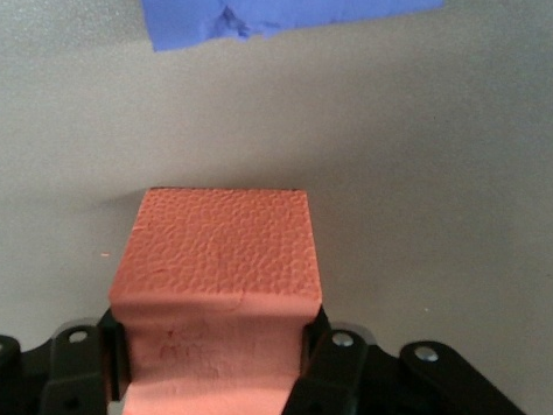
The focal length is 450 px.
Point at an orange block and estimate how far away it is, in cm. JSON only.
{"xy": [216, 290], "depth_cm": 12.0}
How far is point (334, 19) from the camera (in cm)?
9.2
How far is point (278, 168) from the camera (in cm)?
16.8
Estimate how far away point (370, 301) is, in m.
0.19
